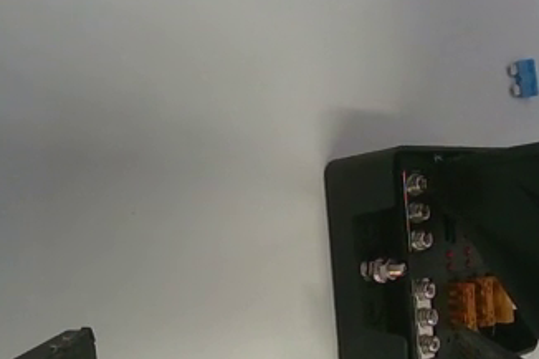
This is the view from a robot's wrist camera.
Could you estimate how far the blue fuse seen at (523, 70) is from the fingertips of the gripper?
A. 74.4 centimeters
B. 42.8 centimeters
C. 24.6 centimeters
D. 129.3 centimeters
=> C
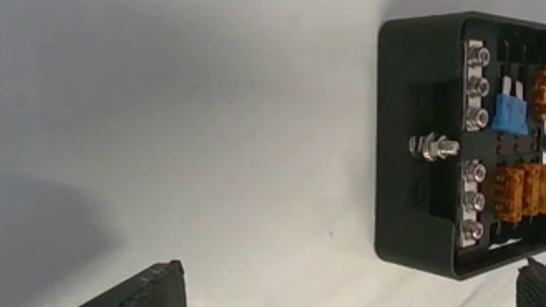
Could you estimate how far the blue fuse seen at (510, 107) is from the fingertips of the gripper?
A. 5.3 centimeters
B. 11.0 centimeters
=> B
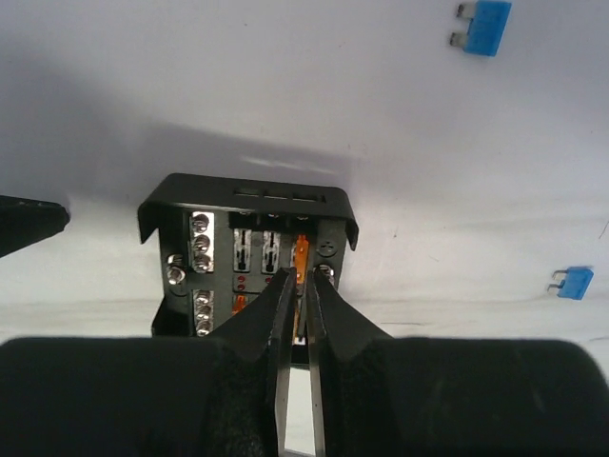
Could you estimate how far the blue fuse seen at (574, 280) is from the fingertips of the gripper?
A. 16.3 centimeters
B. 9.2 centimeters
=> A
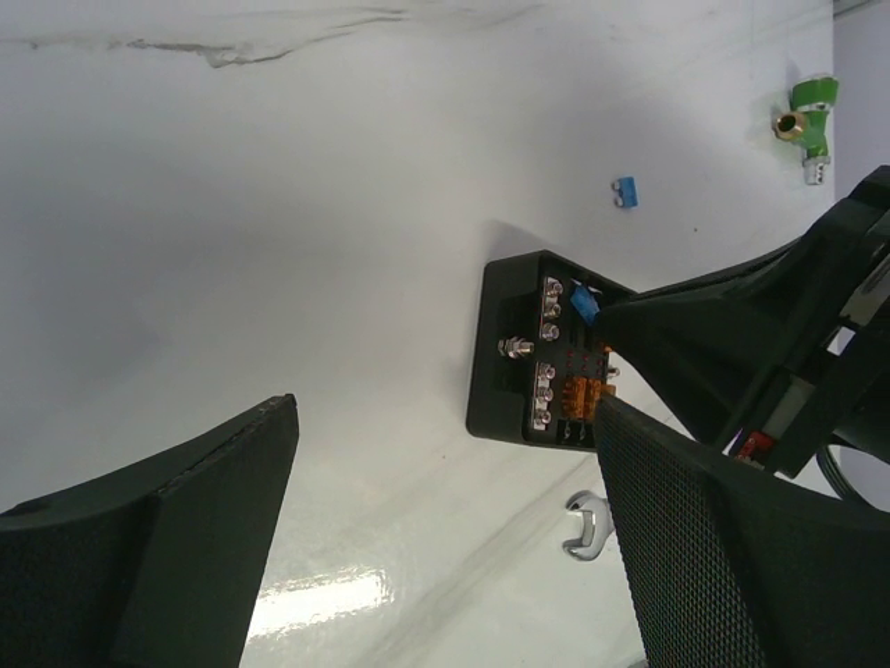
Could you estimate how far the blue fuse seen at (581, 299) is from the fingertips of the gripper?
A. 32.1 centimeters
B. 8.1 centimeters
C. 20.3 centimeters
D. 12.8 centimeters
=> D
